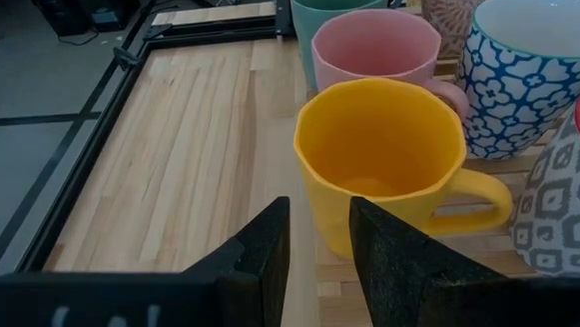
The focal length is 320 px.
Move the end effector until it points at the blue-patterned mug at (523, 65) — how far in each direction, sideways and vertical?
A. left: 13 centimetres, then up: 4 centimetres
B. left: 13 centimetres, then down: 4 centimetres
C. right: 13 centimetres, then down: 4 centimetres
D. right: 13 centimetres, then up: 4 centimetres
Answer:
D
left shift needed to align gripper with the orange mug at (383, 155)?
A. No
B. Yes
Answer:
A
how much further does the gripper need to advance to be level with the orange mug at (383, 155)
A. 12 centimetres
B. 4 centimetres
C. 7 centimetres
Answer:
A
